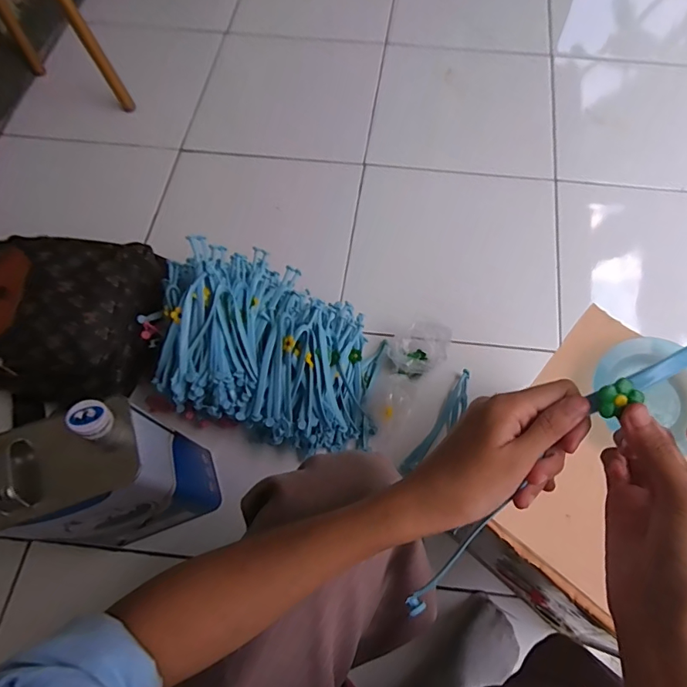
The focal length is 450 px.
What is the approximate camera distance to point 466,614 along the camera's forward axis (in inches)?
22.12

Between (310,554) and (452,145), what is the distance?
1133mm

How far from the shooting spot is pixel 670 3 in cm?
136.9

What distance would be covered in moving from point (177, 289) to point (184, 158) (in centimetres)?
40.5

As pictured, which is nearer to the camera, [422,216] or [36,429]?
[36,429]

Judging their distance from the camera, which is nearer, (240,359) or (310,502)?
(310,502)

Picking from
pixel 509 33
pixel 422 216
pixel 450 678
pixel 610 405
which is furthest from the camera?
pixel 509 33

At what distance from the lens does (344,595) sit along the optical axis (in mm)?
288

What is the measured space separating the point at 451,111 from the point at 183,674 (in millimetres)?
1190

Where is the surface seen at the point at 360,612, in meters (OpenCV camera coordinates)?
(0.013, 0.193, 0.302)

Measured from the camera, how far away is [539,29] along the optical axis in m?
1.097

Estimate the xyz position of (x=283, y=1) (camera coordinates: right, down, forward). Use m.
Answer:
(-0.131, -0.826, 1.234)

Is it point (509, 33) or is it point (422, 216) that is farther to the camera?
point (509, 33)

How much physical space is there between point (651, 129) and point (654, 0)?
2.582 feet

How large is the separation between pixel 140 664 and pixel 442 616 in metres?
0.462

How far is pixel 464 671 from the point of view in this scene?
510 millimetres

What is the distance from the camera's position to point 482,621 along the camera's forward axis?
0.549m

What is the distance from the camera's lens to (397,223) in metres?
0.919

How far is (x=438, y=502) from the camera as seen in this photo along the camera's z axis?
9.04 inches

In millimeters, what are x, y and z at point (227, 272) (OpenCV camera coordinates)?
(-157, -93, 676)

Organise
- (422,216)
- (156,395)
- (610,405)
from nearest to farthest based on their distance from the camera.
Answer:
(610,405) → (156,395) → (422,216)

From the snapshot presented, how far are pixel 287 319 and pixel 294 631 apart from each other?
0.464 meters

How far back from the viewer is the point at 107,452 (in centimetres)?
50.9
